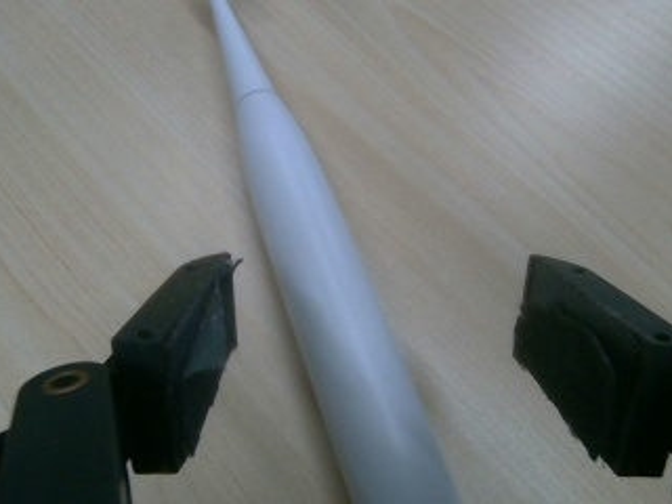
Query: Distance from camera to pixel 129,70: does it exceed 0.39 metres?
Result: nope
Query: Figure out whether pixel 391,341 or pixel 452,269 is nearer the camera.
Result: pixel 391,341
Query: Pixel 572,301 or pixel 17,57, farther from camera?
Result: pixel 17,57
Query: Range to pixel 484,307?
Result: 0.155 metres
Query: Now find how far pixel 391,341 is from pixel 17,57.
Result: 0.172 metres
